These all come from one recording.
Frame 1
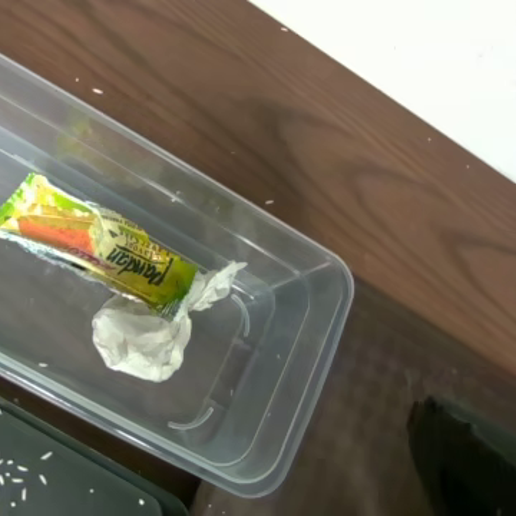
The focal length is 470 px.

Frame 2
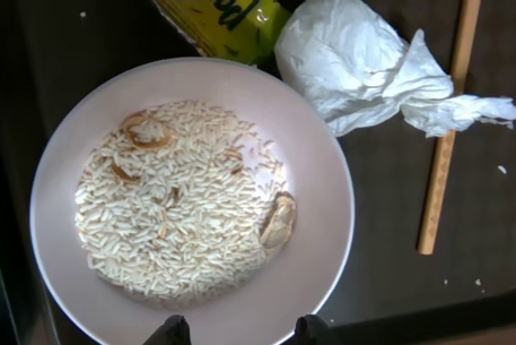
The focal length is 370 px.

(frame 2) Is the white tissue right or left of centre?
Right.

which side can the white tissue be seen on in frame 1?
Left.

